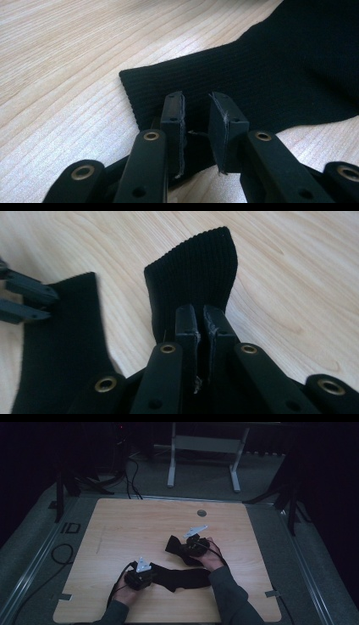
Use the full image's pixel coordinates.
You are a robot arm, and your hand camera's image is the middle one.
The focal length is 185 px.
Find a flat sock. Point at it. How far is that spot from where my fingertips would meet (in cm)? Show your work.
Where the fingertips would meet: at (193, 322), depth ≈ 11.2 cm
Flat sock: at (64, 329), depth ≈ 17.3 cm
Ahead = object depth − fingertip depth = 17.3 − 11.2 = 6.1 cm
Right of the fingertips ≈ -11.8 cm
Down from the fingertips ≈ 0.9 cm
Total distance = √(ahead² + right² + down²) = √(6.1² + (-11.8)² + 0.9²) = 13.3 cm
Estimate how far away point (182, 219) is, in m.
0.235
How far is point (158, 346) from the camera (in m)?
0.075
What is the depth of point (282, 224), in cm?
23.2
